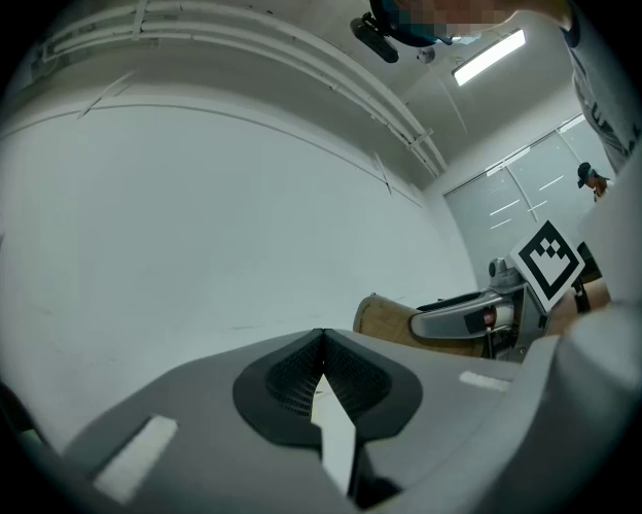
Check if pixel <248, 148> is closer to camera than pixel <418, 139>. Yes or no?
Yes
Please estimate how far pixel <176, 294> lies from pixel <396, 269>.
Approximately 1.109 m
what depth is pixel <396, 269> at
Approximately 0.971 m
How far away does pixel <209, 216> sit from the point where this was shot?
Approximately 0.452 m
